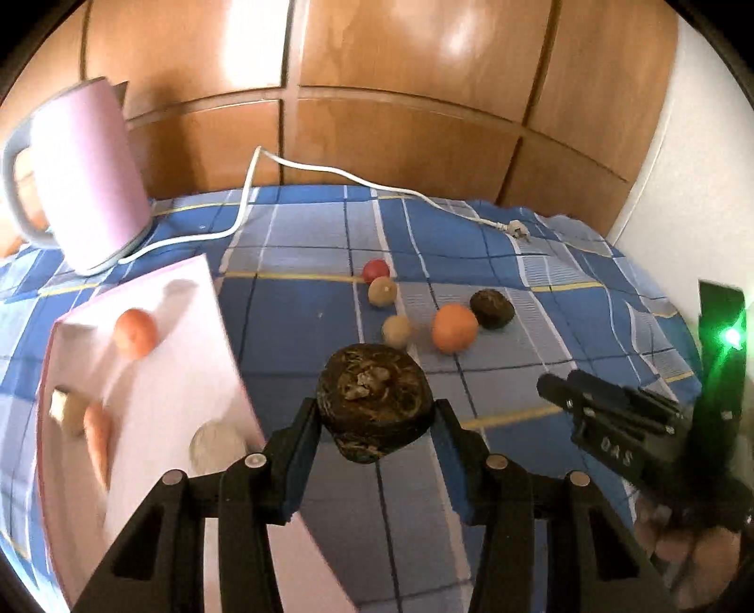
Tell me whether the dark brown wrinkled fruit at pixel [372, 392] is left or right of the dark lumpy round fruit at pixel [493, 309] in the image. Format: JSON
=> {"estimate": "left"}
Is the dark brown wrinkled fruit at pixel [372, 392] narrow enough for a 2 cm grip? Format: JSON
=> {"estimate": false}
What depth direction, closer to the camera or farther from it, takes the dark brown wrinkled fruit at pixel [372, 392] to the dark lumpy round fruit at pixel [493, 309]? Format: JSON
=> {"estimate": "farther"}
